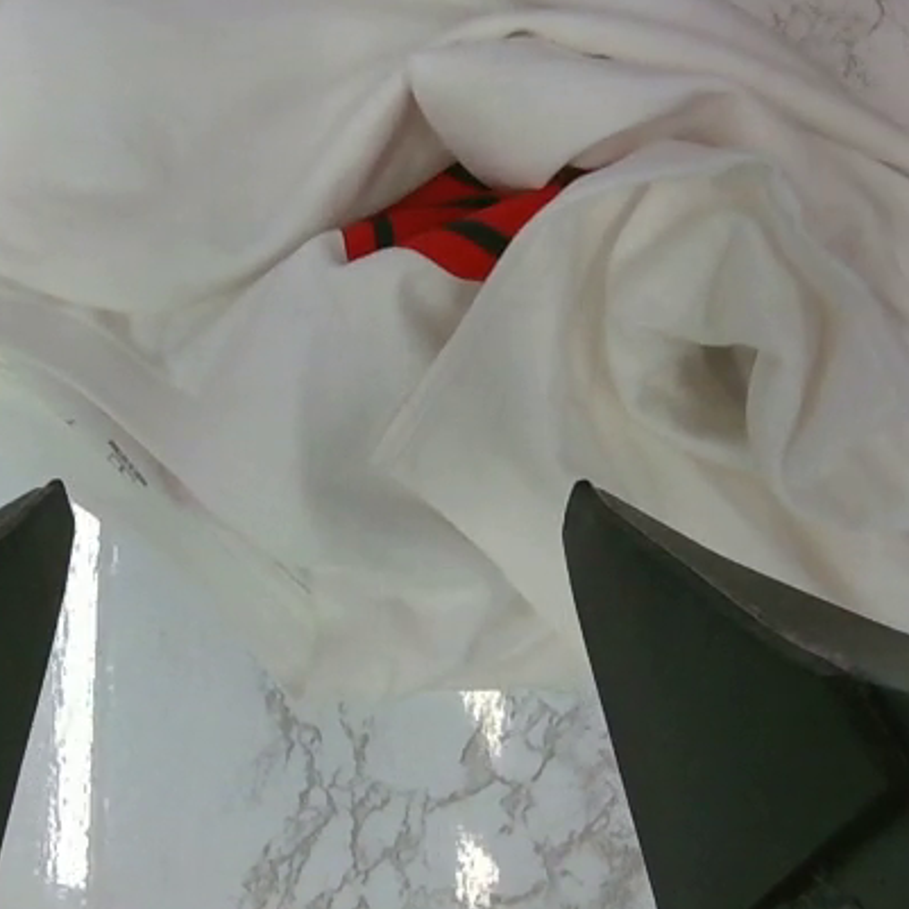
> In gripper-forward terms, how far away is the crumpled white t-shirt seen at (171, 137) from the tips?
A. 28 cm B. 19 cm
B. 19 cm
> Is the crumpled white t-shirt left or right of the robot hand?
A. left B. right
A. left
